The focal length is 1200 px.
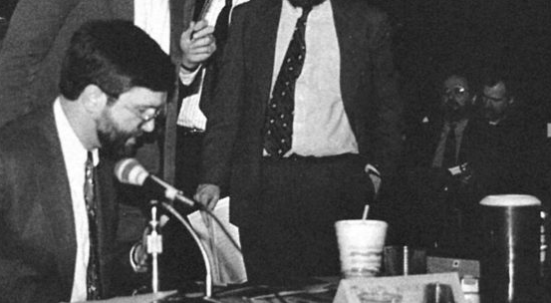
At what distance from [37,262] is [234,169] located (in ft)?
4.04

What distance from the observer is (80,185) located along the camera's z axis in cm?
252

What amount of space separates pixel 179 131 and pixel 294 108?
0.43 metres

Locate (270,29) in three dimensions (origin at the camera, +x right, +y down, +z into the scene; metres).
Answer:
(-0.01, -0.36, 3.60)

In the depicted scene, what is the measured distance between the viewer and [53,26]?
9.51 ft

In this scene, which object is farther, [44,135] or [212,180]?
[212,180]

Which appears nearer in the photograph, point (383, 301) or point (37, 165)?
point (383, 301)

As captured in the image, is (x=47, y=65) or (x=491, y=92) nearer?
(x=47, y=65)

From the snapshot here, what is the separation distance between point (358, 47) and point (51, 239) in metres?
1.47

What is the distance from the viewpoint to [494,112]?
258 inches

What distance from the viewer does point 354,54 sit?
3.60 m

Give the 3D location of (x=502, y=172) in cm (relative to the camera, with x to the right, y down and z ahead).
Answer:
(116, 11, 624)

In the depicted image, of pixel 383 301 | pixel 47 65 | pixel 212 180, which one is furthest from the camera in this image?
pixel 212 180

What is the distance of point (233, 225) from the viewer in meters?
3.66

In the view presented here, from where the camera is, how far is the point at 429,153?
21.3 ft

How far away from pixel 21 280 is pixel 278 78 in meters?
1.42

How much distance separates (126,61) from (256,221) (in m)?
1.21

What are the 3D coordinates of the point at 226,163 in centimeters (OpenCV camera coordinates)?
(-14, 4, 352)

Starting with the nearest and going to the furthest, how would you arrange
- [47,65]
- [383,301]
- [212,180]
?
[383,301] → [47,65] → [212,180]

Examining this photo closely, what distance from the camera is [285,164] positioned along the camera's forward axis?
11.6ft

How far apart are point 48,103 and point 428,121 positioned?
157 inches

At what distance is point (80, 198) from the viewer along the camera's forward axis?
2509 mm

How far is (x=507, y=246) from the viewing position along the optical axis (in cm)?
223
